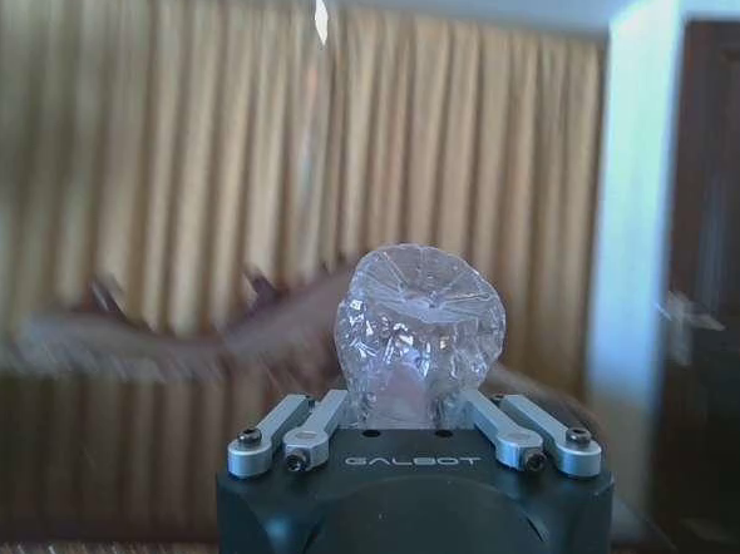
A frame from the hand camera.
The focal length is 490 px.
* **more distant of the spot at pixel column 205, row 48 / the spot at pixel column 252, row 318:** The spot at pixel column 205, row 48
* **nearer item, the spot at pixel column 373, row 117 vs the spot at pixel column 667, row 405:** The spot at pixel column 667, row 405
* **the spot at pixel column 168, row 247 camera depth:** 1.86 m
